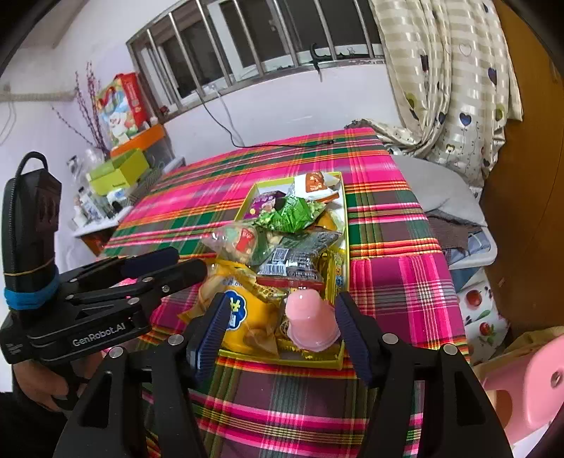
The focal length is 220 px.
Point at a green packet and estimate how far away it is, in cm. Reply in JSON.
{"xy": [292, 214], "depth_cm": 23.9}
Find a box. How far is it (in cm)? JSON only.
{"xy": [122, 171], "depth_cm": 60.5}
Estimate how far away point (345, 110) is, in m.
0.677
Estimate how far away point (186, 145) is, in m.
0.910
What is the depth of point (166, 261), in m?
0.182
